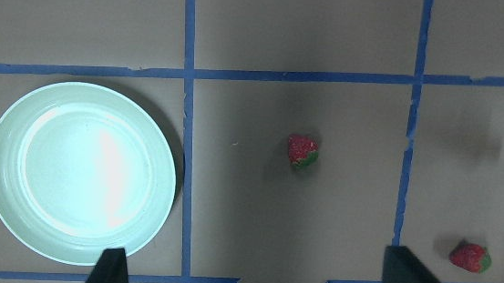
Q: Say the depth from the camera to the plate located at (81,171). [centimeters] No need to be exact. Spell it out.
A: Forty-six centimetres.
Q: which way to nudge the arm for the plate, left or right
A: Left.
